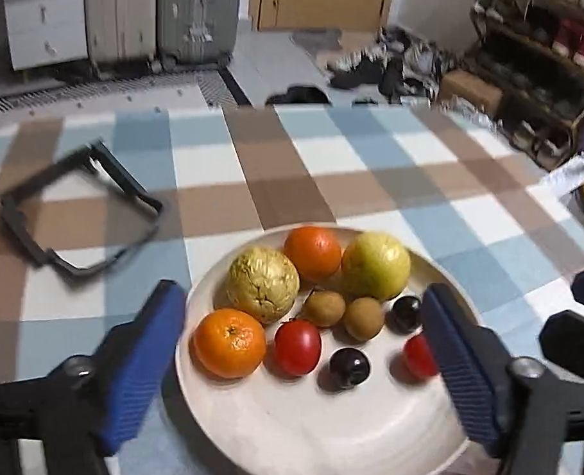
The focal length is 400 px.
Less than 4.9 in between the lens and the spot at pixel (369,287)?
No.
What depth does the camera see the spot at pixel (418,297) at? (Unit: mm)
The spot at pixel (418,297) sits about 266 mm away.
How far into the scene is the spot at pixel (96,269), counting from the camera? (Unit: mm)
256 mm or so.
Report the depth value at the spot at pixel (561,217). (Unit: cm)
Close to 40 cm.
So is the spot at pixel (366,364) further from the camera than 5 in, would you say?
Yes.
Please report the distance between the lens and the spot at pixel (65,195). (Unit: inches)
It's roughly 13 in from the lens.
